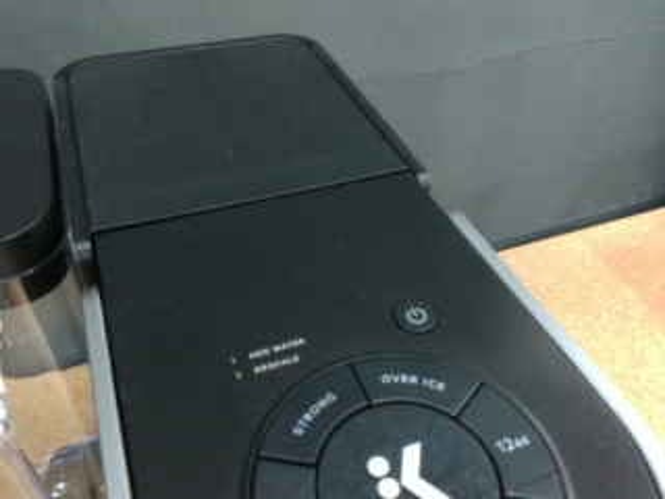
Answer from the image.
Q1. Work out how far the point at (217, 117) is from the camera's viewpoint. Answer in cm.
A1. approx. 24.9 cm

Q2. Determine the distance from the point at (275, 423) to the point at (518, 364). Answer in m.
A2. approx. 0.063 m

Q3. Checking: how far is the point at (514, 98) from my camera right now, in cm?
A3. approx. 59.0 cm

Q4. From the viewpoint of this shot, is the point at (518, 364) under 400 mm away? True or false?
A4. true

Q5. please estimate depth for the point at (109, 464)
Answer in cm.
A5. approx. 13.8 cm

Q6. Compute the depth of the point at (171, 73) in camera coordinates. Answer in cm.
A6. approx. 27.4 cm

